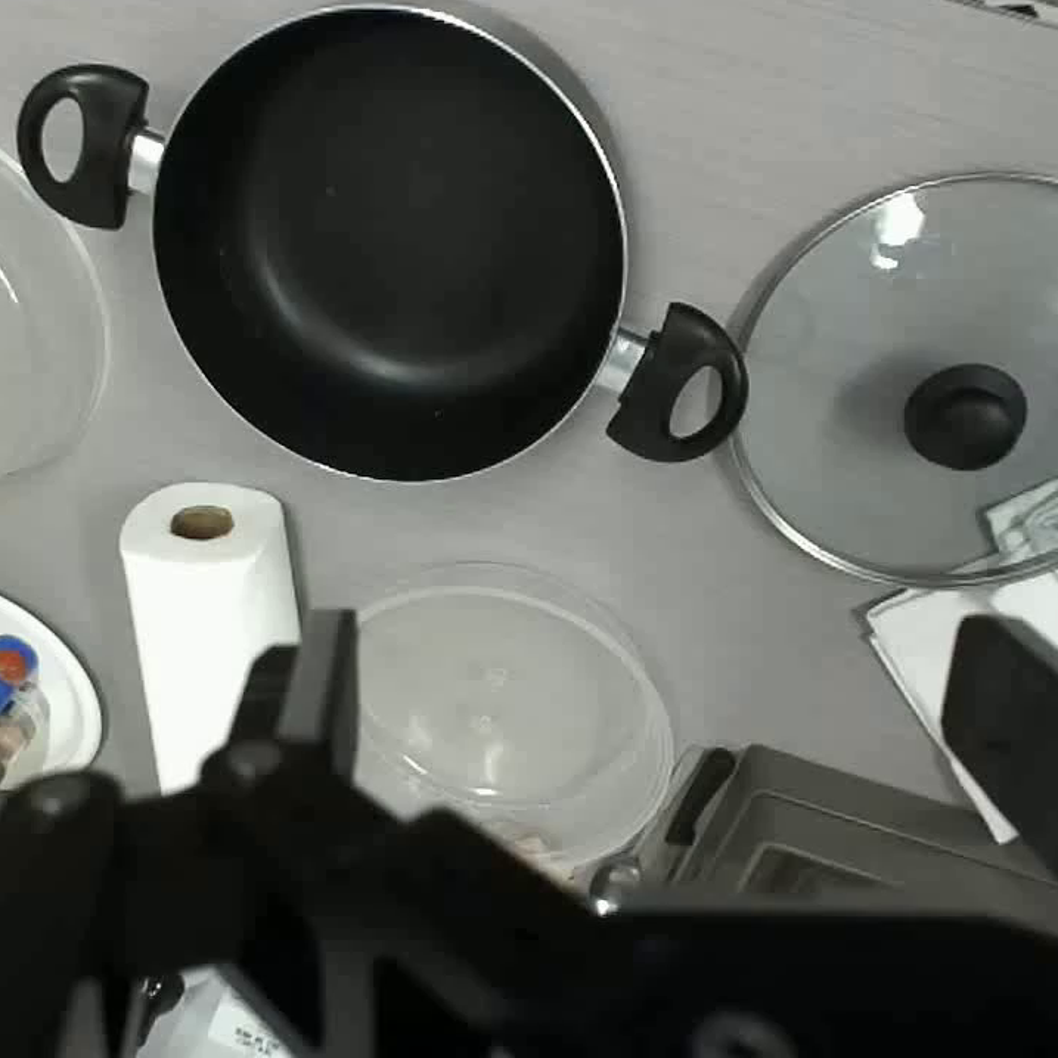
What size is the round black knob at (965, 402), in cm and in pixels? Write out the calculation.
True span ≈ 5.6 cm
Edge pixels: (965, 365), (965, 469)
Span in pixels = 469 − 365 = 104 px
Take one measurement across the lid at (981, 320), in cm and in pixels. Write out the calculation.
True span ≈ 25.1 cm
Edge pixels: (954, 585), (997, 172)
Span in pixels = √((997 − 954)² + (585 − 172)²) = 415 px
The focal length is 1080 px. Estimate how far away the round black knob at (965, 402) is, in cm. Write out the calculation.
Distance = focal length × true span ÷ span in pixels = 1080 × 5.6 ÷ 104 = 58.2 cm
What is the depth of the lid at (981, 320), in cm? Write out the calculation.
Distance = focal length × true span ÷ span in pixels = 1080 × 25.1 ÷ 415 = 65.3 cm
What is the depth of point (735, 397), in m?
0.528
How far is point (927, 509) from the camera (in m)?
0.666
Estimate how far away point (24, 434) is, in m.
0.753
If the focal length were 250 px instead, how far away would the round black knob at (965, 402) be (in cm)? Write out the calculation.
Distance = focal length × true span ÷ span in pixels = 250 × 5.6 ÷ 104 = 13.5 cm
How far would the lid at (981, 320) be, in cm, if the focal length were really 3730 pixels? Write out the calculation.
Distance = focal length × true span ÷ span in pixels = 3730 × 25.1 ÷ 415 = 225.6 cm
